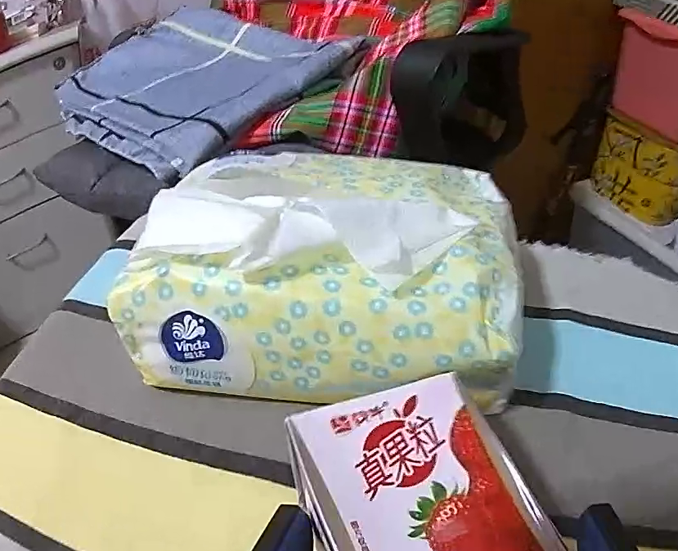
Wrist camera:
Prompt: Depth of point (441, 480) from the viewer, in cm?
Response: approximately 11.0 cm

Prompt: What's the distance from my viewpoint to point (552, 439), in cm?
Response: approximately 15.3 cm

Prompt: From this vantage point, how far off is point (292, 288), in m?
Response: approximately 0.143 m

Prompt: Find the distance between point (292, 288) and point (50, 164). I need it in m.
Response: approximately 0.527 m

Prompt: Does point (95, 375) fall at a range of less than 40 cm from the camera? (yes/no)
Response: yes

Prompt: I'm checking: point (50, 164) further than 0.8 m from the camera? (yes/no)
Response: no

